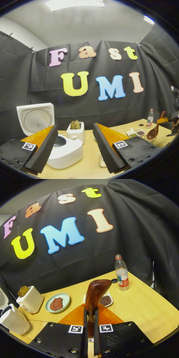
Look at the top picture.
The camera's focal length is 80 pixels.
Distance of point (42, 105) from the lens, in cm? 42.5
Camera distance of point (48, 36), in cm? 186.2
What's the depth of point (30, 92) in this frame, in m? 0.919
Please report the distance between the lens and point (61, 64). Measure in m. 1.007
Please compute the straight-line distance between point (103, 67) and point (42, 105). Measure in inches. 33.7
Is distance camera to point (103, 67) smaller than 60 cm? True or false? false
